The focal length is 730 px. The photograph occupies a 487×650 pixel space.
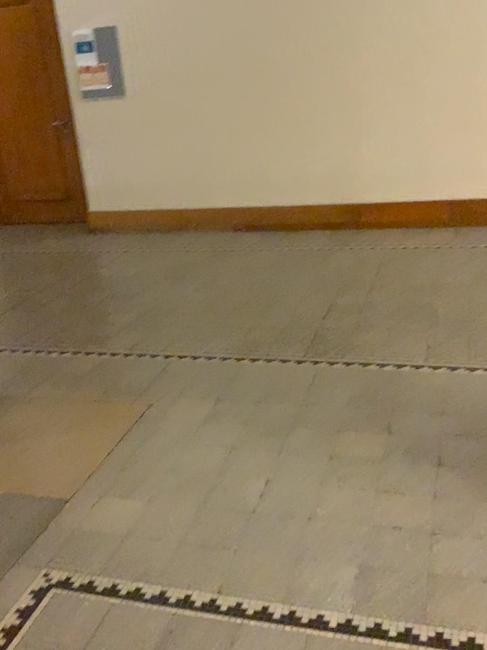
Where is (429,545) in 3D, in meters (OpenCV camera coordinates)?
(0.59, 0.69, 2.36)

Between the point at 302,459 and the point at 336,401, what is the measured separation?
0.51 meters

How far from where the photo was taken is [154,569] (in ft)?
7.71

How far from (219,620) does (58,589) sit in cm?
54

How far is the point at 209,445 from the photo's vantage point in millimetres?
3054

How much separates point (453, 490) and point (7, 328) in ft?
9.88

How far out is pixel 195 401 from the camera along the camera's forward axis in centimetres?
345

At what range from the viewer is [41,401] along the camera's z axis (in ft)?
11.8

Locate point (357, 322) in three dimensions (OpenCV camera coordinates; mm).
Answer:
(645, -18, 4157)

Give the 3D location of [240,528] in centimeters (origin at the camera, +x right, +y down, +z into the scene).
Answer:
(-1, 69, 251)

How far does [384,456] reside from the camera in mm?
2859

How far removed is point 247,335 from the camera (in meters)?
4.12

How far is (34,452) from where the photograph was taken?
3.12m

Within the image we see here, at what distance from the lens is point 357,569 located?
2.28 metres

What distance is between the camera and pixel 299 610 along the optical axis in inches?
84.1
